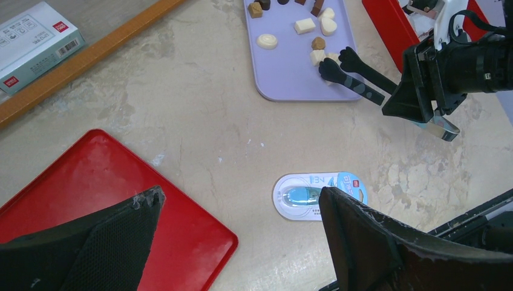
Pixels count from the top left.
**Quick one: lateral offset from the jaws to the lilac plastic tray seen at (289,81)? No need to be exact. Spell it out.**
two inches to the right

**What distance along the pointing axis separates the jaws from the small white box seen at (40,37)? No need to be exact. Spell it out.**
nine inches

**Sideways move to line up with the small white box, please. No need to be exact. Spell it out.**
ten inches to the left

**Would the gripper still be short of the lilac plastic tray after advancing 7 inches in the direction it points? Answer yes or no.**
yes

